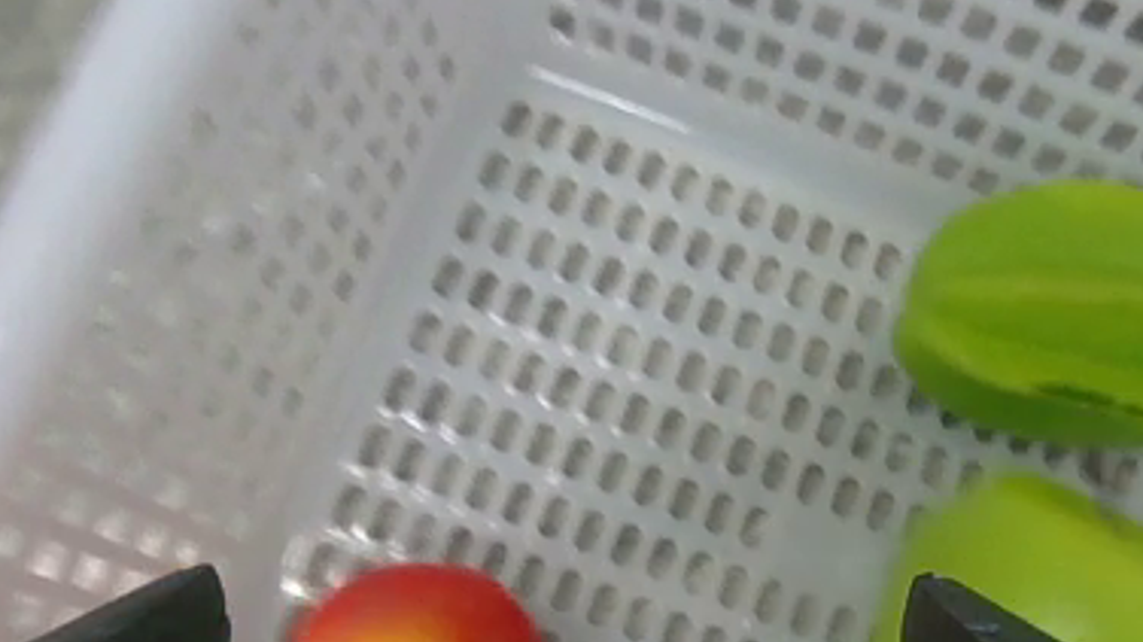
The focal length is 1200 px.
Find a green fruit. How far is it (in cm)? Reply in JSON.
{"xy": [1074, 311], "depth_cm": 25.3}
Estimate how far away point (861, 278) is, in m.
0.314
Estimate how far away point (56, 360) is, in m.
0.201
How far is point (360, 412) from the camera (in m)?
0.302
